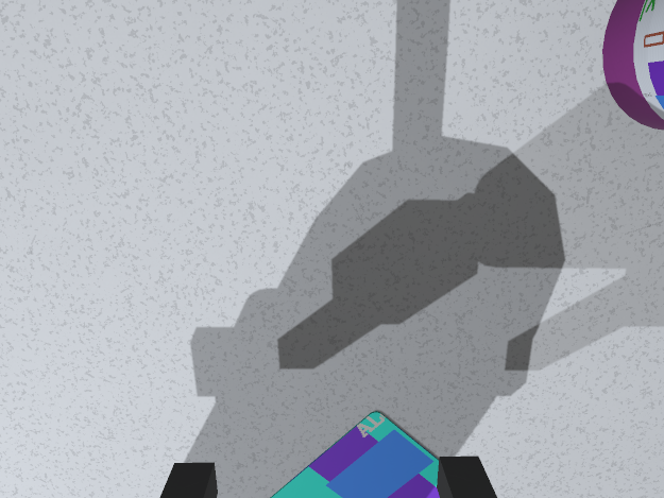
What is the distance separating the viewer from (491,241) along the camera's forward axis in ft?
0.51

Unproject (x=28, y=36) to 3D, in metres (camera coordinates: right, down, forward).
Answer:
(-0.094, -0.065, 0.134)

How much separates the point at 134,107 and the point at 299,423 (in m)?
0.13

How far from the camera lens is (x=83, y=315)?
0.17 meters

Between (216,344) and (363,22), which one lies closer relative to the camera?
(363,22)

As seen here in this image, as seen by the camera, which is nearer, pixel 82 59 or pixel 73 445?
pixel 82 59

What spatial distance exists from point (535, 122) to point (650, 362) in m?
0.11

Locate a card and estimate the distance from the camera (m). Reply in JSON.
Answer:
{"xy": [365, 470], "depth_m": 0.187}

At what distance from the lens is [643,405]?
17.7 cm

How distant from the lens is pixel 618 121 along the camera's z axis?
0.14m

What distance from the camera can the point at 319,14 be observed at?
13.2 cm

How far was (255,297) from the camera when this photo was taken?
0.16 meters

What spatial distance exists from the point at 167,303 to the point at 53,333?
0.155 ft

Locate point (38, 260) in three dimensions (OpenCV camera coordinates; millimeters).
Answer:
(-106, 4, 158)

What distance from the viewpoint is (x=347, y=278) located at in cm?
16.0

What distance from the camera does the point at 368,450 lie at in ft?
0.60

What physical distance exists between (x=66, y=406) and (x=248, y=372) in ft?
0.25
